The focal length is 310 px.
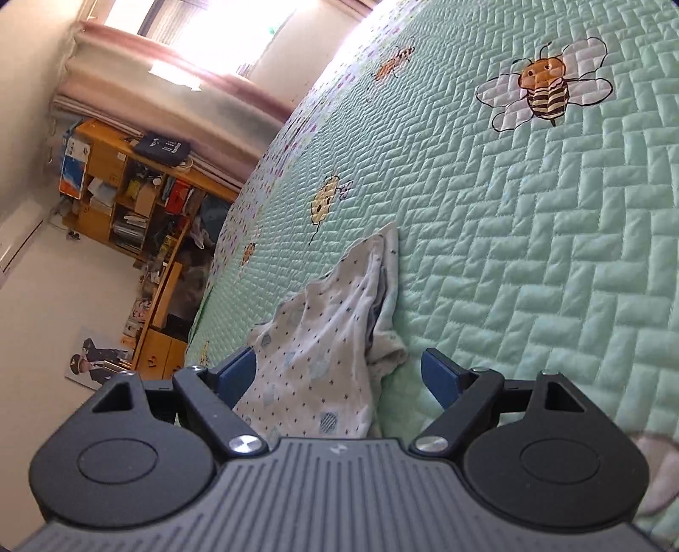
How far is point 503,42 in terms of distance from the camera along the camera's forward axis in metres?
0.22

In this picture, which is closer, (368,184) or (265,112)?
(368,184)

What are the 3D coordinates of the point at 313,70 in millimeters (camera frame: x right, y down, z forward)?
(-195, -1487, 1945)

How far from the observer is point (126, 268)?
7.476 feet

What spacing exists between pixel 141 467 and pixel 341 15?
2.49 m

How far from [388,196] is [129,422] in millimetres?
286

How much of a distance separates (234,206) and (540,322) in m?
1.65

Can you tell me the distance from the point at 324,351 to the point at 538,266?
0.567ft

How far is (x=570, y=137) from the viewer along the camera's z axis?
5.55 inches

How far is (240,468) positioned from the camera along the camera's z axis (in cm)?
4.9

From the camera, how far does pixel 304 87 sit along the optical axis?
201.8 cm

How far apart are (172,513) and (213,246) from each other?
8.286 ft

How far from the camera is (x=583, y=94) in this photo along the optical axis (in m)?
0.14

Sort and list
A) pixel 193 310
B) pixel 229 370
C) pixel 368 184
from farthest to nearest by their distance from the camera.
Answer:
pixel 193 310, pixel 368 184, pixel 229 370

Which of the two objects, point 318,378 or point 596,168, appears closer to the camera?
point 596,168

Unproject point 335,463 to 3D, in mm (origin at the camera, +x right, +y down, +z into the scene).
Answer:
(-1, 35, 52)

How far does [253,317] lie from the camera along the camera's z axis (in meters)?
0.51

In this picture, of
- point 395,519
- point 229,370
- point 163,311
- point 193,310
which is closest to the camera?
point 395,519

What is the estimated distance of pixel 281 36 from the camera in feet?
5.82

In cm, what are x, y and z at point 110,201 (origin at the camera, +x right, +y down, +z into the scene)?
(-183.4, -58.9, 199.2)

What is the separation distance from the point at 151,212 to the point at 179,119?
2.471 ft

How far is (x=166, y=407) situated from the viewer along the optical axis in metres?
0.08

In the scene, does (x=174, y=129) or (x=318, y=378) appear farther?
(x=174, y=129)
